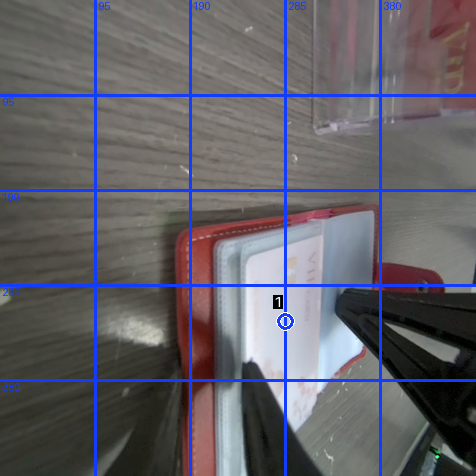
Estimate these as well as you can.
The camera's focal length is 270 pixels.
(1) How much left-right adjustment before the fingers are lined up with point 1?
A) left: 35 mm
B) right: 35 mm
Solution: B) right: 35 mm
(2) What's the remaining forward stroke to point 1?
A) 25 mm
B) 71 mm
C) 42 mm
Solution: A) 25 mm
